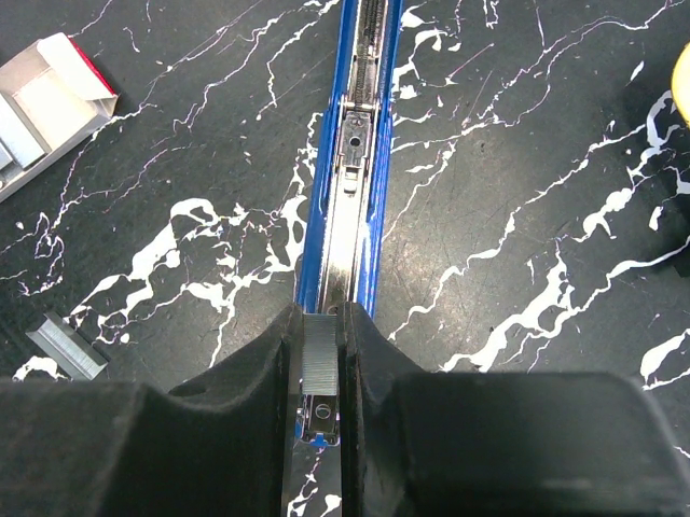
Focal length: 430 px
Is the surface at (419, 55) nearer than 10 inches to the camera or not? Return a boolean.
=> True
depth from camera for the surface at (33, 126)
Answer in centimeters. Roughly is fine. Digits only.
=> 19
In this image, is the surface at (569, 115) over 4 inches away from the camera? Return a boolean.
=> True
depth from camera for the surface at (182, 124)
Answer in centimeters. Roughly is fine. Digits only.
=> 20
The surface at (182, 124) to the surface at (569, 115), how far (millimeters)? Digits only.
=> 180
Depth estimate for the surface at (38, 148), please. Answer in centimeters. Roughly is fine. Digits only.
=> 19
